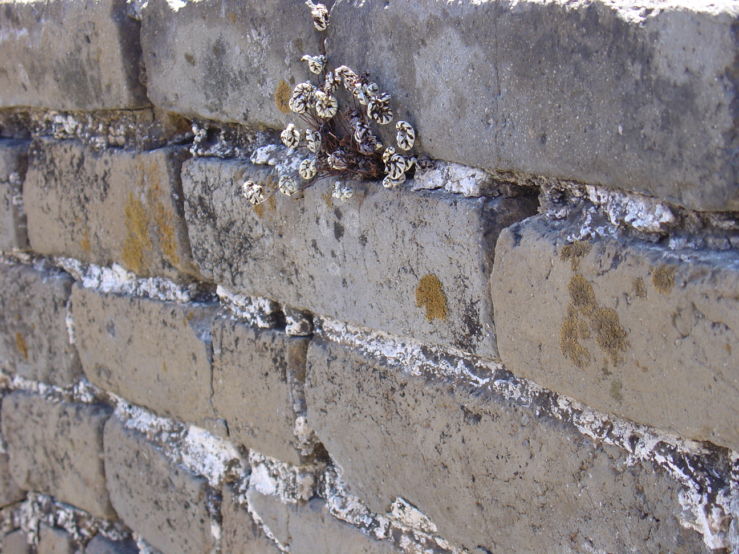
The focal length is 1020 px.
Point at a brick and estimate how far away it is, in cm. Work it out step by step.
Position in the image: (354, 250)
Endpoints: (185, 215), (487, 280)
Size in pixels = √((487 − 185)² + (280 − 215)²) = 309 px
Actual size ≈ 30.0 cm
Distance from the camera = focal length × actual size / size in pixels = 1020 × 30.0 / 309 = 99.0 cm
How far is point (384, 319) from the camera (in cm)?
99.6
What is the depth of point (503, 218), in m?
0.885
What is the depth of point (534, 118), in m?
0.817
